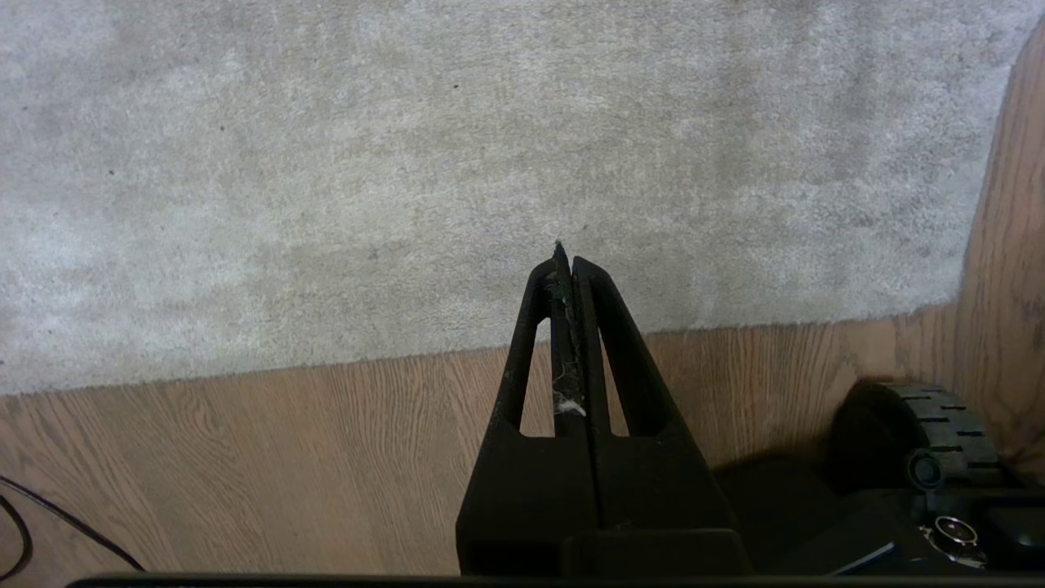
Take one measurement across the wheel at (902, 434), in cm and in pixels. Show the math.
True span ≈ 14.0 cm
Opposite edges: (829, 437), (984, 432)
Span in pixels = √((984 - 829)² + (437 - 432)²) = 155 px
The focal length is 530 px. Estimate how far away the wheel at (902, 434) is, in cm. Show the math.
Distance = focal length × true span / span in pixels = 530 × 14.0 / 155 = 47.9 cm
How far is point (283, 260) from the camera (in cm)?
49.3
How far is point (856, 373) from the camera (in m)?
0.531
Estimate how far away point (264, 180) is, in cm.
46.0
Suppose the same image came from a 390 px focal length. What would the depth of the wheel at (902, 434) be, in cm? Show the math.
Distance = focal length × true span / span in pixels = 390 × 14.0 / 155 = 35.2 cm
